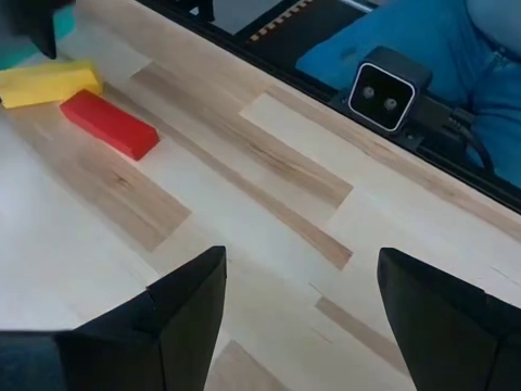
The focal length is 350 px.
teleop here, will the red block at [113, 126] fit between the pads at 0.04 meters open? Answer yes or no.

Yes.

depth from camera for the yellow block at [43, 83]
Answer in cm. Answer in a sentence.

The estimated depth of the yellow block at [43, 83] from the camera is 27.3 centimeters.

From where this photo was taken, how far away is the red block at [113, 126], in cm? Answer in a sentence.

The red block at [113, 126] has a depth from the camera of 25.5 centimeters.

